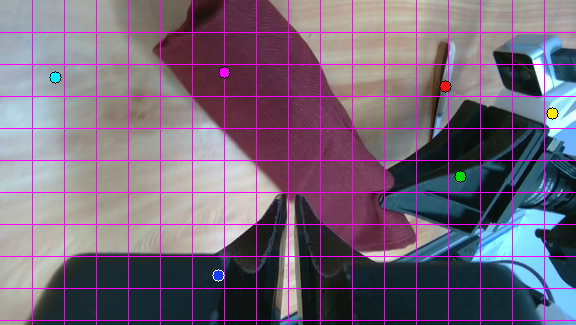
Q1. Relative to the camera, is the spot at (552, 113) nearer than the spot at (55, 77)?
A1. no

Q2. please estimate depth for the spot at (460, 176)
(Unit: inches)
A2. roughly 8.9 inches

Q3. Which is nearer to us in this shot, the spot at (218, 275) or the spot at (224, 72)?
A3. the spot at (218, 275)

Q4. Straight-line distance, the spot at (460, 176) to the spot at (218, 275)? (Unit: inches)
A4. roughly 9.5 inches

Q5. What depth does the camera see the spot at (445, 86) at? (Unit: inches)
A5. roughly 12.0 inches

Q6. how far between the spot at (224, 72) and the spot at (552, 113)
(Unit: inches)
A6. roughly 9.3 inches

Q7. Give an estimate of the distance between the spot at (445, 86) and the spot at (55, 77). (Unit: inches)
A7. roughly 12.8 inches

